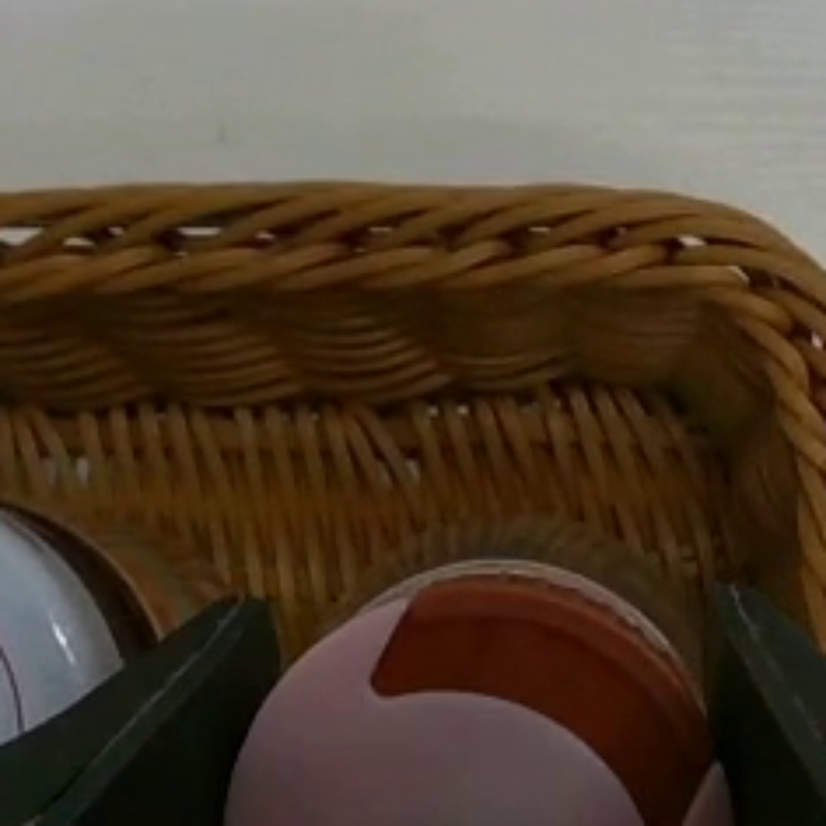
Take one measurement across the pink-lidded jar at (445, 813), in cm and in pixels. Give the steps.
True size ≈ 4.3 cm
Endpoints: (229, 813), (729, 813)
Apparent size = 729 - 229 = 500 px
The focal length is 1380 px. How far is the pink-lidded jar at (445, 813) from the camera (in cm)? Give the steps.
Distance from the camera = focal length * true size / apparent size = 1380 * 4.3 / 500 = 11.9 cm
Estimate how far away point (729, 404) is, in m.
0.233
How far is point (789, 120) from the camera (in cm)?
27.6
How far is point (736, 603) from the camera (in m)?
0.137
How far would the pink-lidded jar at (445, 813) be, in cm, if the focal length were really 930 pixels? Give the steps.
Distance from the camera = focal length * true size / apparent size = 930 * 4.3 / 500 = 8.0 cm
